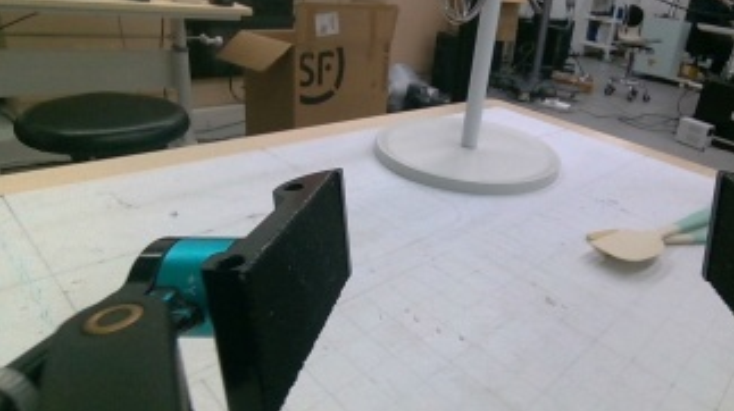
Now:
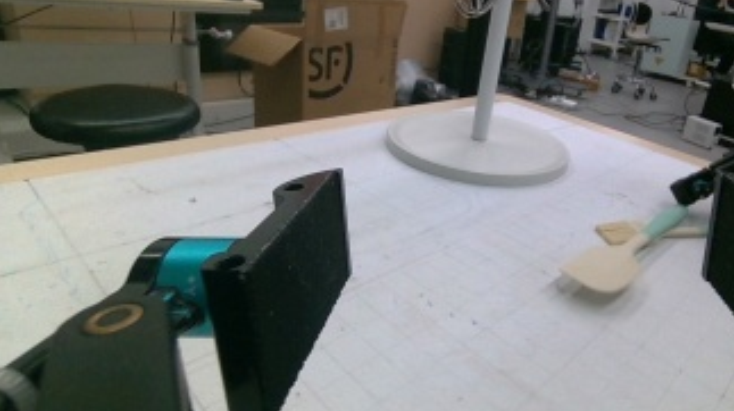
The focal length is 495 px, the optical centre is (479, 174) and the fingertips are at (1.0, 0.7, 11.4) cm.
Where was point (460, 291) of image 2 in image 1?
[447, 305]
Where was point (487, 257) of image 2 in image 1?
[476, 269]
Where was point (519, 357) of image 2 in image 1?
[507, 374]
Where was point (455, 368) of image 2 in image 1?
[441, 388]
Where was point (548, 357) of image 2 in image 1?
[537, 373]
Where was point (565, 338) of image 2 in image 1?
[554, 353]
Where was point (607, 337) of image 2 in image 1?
[597, 351]
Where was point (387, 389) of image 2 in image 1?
out of view
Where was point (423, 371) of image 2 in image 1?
[408, 391]
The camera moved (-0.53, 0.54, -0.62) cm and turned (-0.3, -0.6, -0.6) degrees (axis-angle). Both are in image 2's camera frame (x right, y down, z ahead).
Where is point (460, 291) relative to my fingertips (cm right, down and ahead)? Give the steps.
In image 1: (447, 305)
Lens distortion: small, but the shift is too small to rely on once the turn is undone
Estimated depth ≈ 31.7 cm
Right of the camera = (x - centre x) × depth / focal length = (460 - 479) × 31.7 / 495 = -1.2 cm
Down from the camera = (y - centre y) × depth / focal length = (291 - 174) × 31.7 / 495 = 7.5 cm
Offset = (right, down, depth) - fingertips = (-1.2, 7.5, 31.7) - (1.0, 0.7, 11.4) = (-2.2, 6.8, 20.3) cm
Would closing now pinch that exact spot? no
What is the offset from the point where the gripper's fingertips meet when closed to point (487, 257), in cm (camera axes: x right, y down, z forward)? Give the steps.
In image 1: (476, 269)
Lens distortion: small
Without the rotation = (476, 269) rotated by (0.3, 0.6, 0.6) degrees = (480, 266)
Disparity in y = 266 - 257 = 9 px, too small to triangulate
Estimated depth ≈ 35.9 cm
Right of the camera = (x - centre x) × depth / focal length = (487 - 479) × 35.9 / 495 = 0.6 cm
Down from the camera = (y - centre y) × depth / focal length = (257 - 174) × 35.9 / 495 = 6.0 cm
Offset = (right, down, depth) - fingertips = (0.6, 6.0, 35.9) - (1.0, 0.7, 11.4) = (-0.4, 5.3, 24.5) cm
Would closing now pinch that exact spot? no
